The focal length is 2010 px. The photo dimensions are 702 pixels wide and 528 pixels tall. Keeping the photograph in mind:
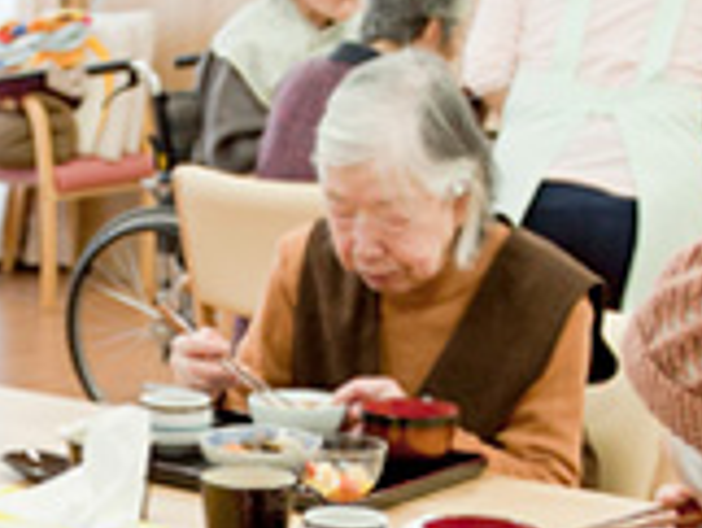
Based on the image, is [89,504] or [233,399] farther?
[233,399]

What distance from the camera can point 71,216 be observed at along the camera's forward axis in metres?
7.37

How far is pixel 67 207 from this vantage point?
7376 millimetres

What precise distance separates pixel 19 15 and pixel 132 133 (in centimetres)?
79

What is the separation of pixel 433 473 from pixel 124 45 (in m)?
5.01

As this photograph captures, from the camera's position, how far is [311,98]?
13.2 feet

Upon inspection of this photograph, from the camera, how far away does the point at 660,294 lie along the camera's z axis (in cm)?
136

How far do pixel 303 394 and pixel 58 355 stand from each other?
3632 mm

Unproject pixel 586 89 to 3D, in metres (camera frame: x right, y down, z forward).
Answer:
(0.39, -0.29, 3.50)

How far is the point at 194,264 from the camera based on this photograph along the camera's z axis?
3659mm

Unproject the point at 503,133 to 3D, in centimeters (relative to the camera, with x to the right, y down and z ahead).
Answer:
(26, -23, 362)

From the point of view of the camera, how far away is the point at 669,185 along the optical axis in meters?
3.49

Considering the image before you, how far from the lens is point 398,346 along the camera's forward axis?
8.11 ft

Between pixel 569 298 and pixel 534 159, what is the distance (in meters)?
1.16

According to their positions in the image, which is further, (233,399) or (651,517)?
(233,399)

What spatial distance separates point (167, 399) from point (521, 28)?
1574mm

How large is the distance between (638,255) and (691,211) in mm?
125

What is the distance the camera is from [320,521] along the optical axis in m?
1.74

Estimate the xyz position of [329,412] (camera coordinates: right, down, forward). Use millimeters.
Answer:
(-25, 162, 2201)

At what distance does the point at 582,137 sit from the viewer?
3.50 m
